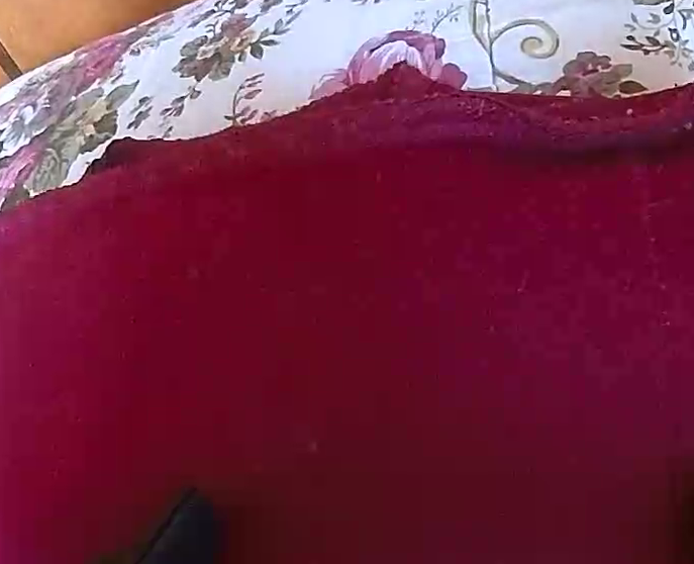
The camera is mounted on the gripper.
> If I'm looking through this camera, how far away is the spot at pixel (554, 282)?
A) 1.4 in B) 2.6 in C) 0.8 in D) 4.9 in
D) 4.9 in
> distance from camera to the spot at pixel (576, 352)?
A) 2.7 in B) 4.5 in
B) 4.5 in
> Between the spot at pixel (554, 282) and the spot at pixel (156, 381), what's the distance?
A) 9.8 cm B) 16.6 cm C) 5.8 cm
A) 9.8 cm
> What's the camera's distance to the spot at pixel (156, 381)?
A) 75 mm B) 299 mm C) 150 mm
C) 150 mm
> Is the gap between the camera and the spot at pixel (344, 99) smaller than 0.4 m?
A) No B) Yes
B) Yes
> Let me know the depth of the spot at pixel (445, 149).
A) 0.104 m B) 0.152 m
B) 0.152 m
